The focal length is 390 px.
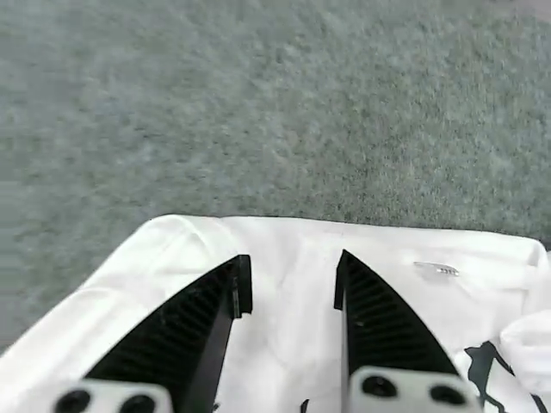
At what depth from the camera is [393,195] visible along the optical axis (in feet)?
0.637

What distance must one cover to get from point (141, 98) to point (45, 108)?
0.121 ft

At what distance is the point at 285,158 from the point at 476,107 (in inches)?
4.62

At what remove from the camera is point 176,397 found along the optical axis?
0.248ft

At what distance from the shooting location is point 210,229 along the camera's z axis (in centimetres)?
15.1

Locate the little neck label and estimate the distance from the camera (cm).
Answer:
(434, 270), 16.7 cm

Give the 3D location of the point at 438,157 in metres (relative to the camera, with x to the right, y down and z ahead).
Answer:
(0.090, -0.023, 0.206)

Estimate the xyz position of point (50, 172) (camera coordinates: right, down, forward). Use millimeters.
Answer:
(-83, -12, 153)

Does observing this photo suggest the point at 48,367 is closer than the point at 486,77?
Yes

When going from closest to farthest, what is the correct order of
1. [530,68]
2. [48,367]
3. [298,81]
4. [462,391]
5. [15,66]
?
[462,391]
[48,367]
[15,66]
[298,81]
[530,68]

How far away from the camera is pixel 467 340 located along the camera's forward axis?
158mm

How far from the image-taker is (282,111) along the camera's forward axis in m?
0.185

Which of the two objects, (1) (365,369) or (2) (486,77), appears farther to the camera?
(2) (486,77)

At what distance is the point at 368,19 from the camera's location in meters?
0.206

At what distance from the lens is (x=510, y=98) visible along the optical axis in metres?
0.225

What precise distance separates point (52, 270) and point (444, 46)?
222mm

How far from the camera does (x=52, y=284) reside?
0.481 feet

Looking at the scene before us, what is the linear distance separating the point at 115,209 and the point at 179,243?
3.2 centimetres
